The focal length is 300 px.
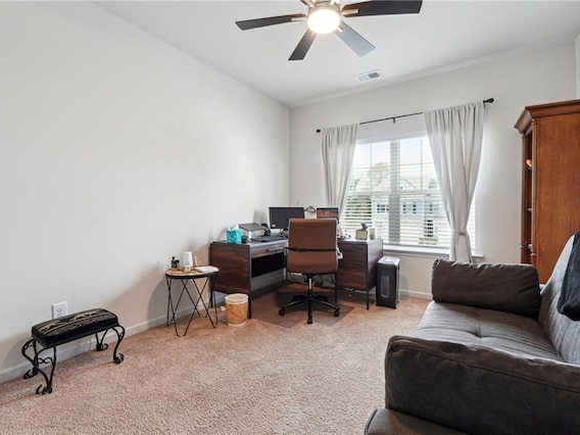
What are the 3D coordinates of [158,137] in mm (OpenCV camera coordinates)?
(-1299, -793, 2963)

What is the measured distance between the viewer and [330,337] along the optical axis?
8.80 feet

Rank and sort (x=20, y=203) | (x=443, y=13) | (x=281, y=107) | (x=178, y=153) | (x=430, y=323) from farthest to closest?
1. (x=281, y=107)
2. (x=178, y=153)
3. (x=443, y=13)
4. (x=20, y=203)
5. (x=430, y=323)

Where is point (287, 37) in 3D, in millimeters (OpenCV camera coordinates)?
(-25, -1730, 2888)

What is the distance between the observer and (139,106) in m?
2.79

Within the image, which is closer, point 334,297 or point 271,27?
point 271,27

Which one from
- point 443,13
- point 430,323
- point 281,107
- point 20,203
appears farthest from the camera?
point 281,107

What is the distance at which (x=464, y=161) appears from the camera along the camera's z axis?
11.3 feet

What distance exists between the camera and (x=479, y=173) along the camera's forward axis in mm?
3462

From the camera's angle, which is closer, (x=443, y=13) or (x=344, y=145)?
(x=443, y=13)

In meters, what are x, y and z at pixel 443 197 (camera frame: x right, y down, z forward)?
(1.83, -0.24, 3.60)

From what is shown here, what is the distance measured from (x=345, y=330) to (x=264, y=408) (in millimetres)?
1302

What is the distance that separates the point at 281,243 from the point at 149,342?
5.58 ft

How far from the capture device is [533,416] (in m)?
0.63

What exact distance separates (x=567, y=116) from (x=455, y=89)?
1.42 m

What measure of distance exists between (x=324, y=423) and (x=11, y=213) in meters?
2.40

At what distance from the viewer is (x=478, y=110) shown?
3.38m

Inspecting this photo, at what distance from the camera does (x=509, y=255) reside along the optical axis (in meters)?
3.33

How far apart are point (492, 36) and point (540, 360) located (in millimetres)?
3338

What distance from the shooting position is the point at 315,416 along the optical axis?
166 cm

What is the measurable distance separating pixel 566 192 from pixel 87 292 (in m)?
3.90

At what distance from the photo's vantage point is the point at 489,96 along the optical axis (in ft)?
11.1
